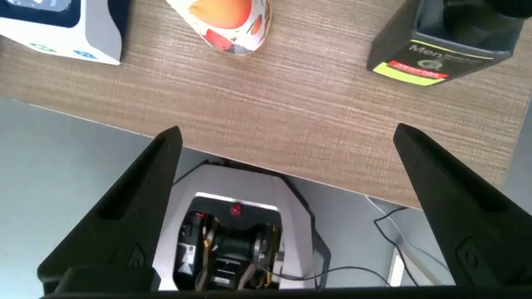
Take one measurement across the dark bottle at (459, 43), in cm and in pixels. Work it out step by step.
Actual size: about 10.8 cm
Edge pixels: (371, 43), (515, 43)
Apparent size = 515 - 371 = 144 px
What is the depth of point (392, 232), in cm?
98.2
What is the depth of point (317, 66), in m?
0.265
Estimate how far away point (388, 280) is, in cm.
99.4
